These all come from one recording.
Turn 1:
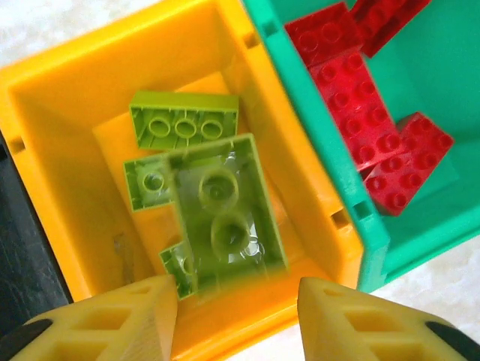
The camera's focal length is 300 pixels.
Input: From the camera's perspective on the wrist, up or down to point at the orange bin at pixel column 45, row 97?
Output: In the gripper's camera frame, the direction toward the orange bin at pixel column 45, row 97 is up.
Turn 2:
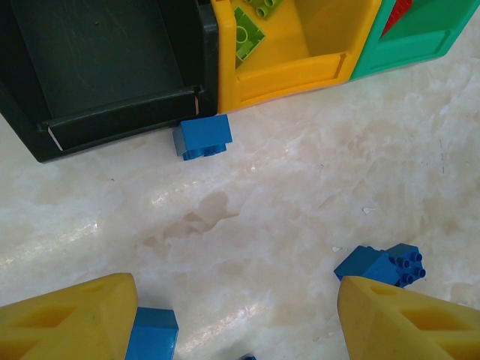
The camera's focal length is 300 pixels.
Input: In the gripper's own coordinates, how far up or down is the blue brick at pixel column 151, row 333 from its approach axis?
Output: Aligning the fingers with the blue brick at pixel column 151, row 333, as seen in the wrist camera, takes a vertical move of 10.7 centimeters down.
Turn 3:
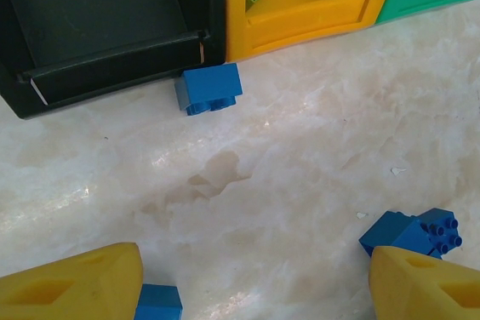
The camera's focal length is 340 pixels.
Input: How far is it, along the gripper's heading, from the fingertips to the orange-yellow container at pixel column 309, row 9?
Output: Along the tool axis, the orange-yellow container at pixel column 309, row 9 sits beyond the tool tip by 16.2 centimeters.
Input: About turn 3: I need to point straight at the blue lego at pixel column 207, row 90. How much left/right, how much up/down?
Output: Getting the TCP in line with the blue lego at pixel column 207, row 90 takes 2.8 centimeters to the left and 1.3 centimeters up.
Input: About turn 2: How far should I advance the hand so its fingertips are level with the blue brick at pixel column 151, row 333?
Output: The approach depth from the fingertips to the blue brick at pixel column 151, row 333 is about 6.3 centimeters.
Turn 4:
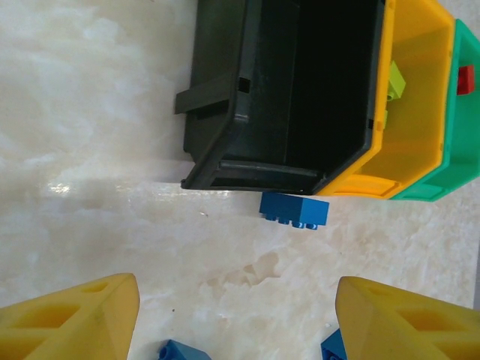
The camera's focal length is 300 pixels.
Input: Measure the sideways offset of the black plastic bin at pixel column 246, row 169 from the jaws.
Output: Seen from the wrist camera, the black plastic bin at pixel column 246, row 169 is offset from the fingertips by 0.6 centimeters to the right.
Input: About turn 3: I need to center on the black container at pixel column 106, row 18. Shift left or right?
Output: Horizontally, the black container at pixel column 106, row 18 is offset from the gripper to the left.
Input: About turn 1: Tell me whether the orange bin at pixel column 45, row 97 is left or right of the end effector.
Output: To grasp the orange bin at pixel column 45, row 97, the jaws have to slide left.
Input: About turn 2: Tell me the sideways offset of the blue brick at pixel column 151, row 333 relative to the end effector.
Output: The lateral shift required before the jaws line up with the blue brick at pixel column 151, row 333 is 5.8 centimeters to the left.
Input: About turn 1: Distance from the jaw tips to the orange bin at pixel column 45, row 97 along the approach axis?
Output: The forward distance from the fingertips along the approach axis to the orange bin at pixel column 45, row 97 is 7.3 centimeters.
